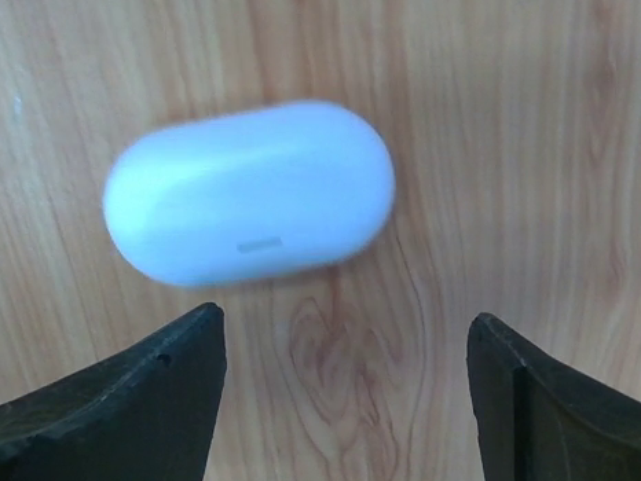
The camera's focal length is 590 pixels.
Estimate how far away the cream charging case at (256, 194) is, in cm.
13.6
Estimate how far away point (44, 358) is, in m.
0.165
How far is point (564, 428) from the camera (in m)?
0.076
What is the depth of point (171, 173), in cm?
12.8
